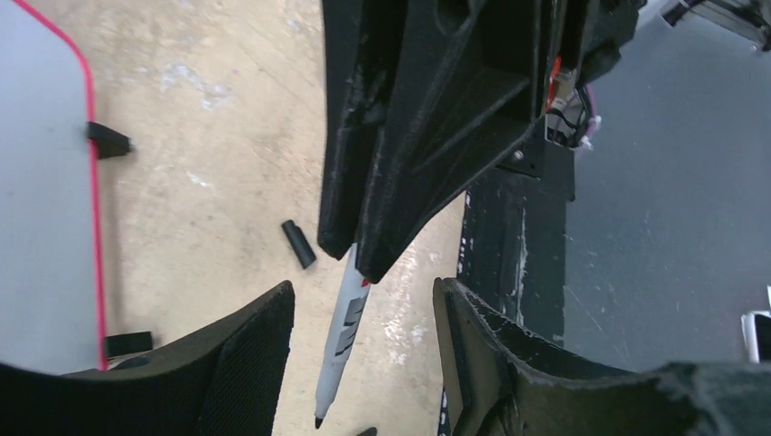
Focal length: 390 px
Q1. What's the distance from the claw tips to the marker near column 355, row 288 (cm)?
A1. Around 1.8 cm to the marker near column 355, row 288.

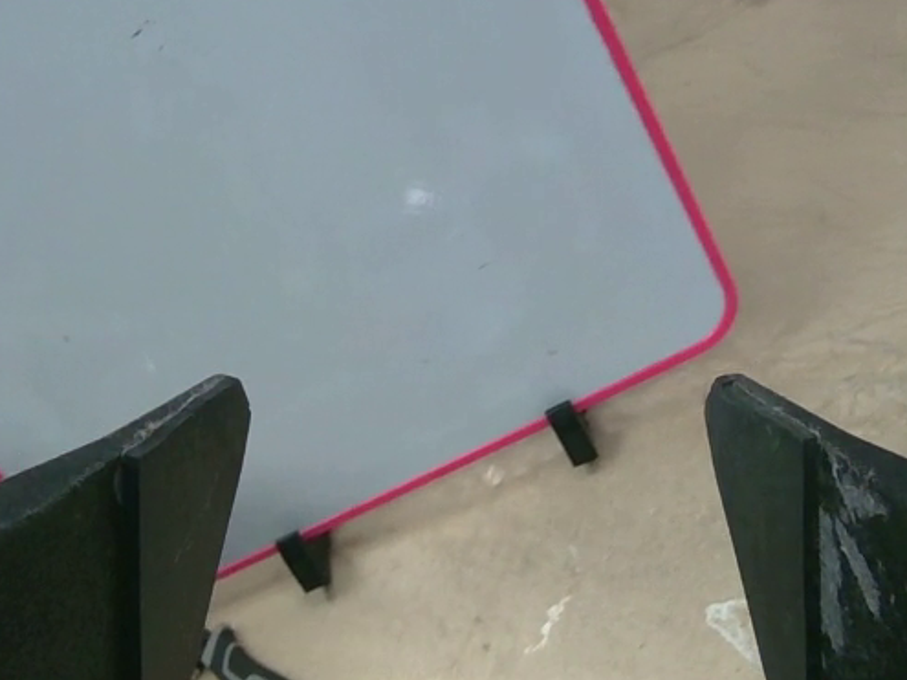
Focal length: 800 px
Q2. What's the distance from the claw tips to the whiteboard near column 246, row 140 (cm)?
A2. Around 20.3 cm to the whiteboard near column 246, row 140.

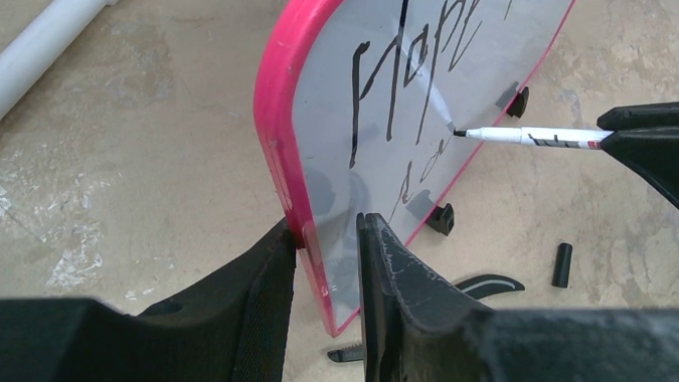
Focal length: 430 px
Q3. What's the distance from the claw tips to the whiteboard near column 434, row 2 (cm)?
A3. Around 7.7 cm to the whiteboard near column 434, row 2.

